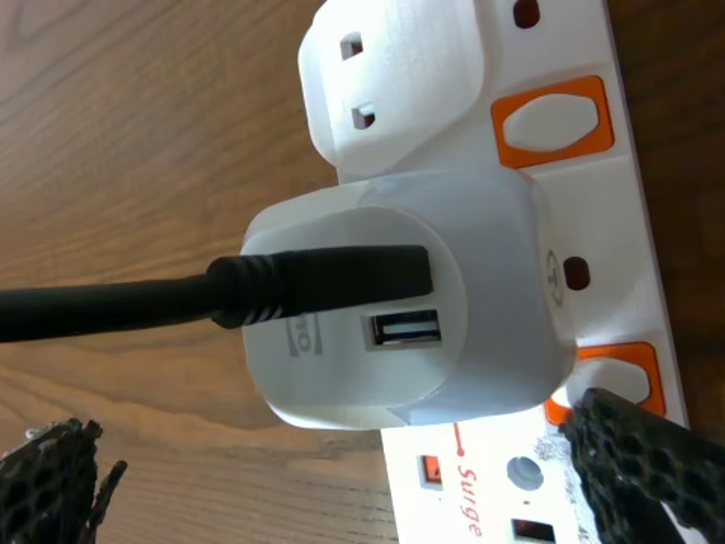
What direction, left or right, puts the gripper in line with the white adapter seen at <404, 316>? right
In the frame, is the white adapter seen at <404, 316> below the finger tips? no
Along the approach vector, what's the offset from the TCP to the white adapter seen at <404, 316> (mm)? ~5 millimetres
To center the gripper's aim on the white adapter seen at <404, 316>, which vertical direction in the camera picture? up
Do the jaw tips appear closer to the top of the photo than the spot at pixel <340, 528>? yes
